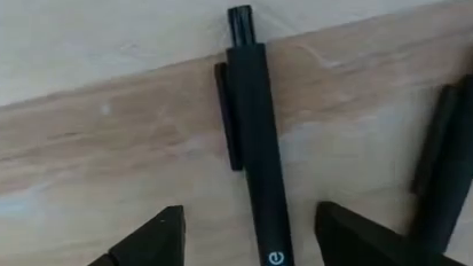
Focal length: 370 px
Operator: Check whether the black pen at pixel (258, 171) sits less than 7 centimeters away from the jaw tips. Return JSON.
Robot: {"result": true}
